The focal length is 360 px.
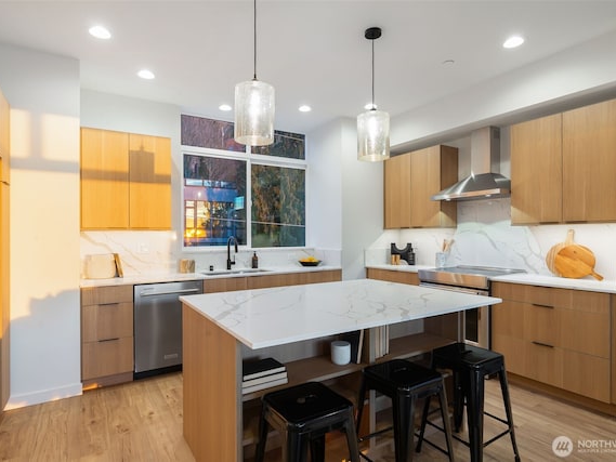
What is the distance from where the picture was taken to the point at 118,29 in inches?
103

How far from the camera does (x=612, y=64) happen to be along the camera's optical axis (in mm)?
2748

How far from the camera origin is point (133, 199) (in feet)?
11.7

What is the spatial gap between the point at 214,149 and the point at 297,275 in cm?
193

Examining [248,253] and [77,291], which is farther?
[248,253]

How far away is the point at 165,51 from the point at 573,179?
141 inches

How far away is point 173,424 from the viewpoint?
8.33ft

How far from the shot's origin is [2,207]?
260 centimetres

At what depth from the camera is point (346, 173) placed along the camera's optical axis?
15.4ft

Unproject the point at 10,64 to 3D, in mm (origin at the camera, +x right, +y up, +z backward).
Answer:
(-2357, 1320, -2827)

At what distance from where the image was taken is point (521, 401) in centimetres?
290

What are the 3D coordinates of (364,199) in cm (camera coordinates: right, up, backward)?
(76, 42, -485)

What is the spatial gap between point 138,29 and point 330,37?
56.3 inches

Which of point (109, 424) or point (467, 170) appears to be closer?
point (109, 424)

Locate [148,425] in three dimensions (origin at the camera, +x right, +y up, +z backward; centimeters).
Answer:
(-112, -138, -253)

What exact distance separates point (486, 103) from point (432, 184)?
1.08 m

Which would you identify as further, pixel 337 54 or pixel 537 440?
pixel 337 54

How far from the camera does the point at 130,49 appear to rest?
288cm

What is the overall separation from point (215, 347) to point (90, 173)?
98.6 inches

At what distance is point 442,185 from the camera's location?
432 centimetres

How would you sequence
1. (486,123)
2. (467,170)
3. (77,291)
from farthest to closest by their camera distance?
(467,170), (486,123), (77,291)

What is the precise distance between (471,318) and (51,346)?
3.78m

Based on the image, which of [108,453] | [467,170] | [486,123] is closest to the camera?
[108,453]
